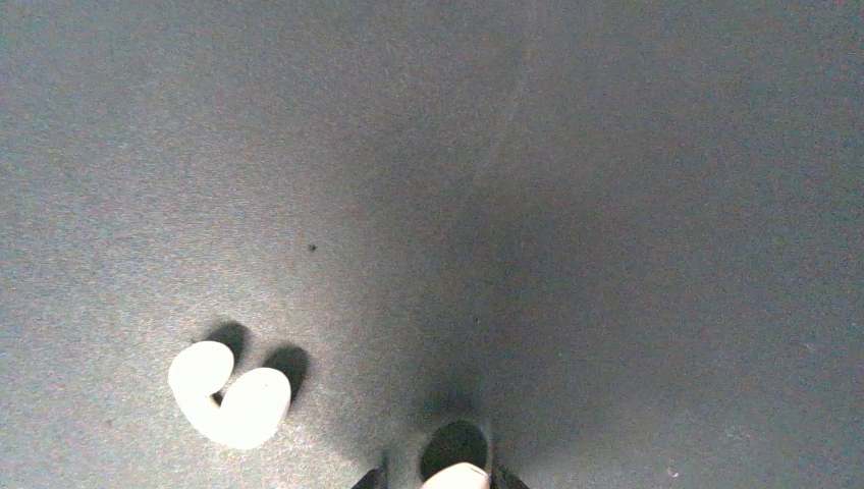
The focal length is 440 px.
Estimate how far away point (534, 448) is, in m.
0.110
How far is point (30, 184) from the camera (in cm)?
10.3
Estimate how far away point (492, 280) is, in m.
0.106
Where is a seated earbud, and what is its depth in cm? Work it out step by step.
Position in the image: (238, 423)
Edges: (169, 368), (279, 422)
Span in the image = sqrt((279 - 169)^2 + (422 - 368)^2) = 123 px
Real span: about 2.8 cm
Distance from the camera = focal length * real span / span in the image = 440 * 2.8 / 123 = 10.0 cm
